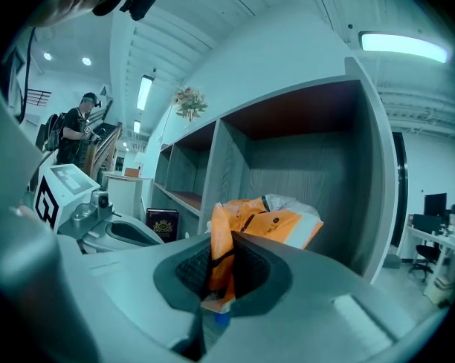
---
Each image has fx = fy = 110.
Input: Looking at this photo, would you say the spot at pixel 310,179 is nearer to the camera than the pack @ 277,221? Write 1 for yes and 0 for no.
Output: 0
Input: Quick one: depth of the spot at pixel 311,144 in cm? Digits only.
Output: 20.2
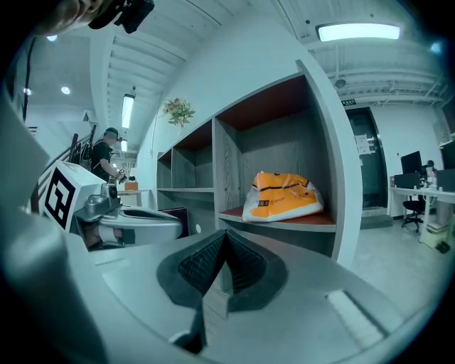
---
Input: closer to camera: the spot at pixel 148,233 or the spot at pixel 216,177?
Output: spot at pixel 148,233
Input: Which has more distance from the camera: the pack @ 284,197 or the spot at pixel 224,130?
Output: spot at pixel 224,130
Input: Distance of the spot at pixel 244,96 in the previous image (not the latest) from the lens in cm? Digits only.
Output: 36.3
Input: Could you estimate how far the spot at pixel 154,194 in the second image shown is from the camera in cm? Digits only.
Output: 123.3
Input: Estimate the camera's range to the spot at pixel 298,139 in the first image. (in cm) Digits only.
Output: 22.3
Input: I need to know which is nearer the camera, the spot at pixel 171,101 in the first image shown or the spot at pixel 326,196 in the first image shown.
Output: spot at pixel 326,196 in the first image shown
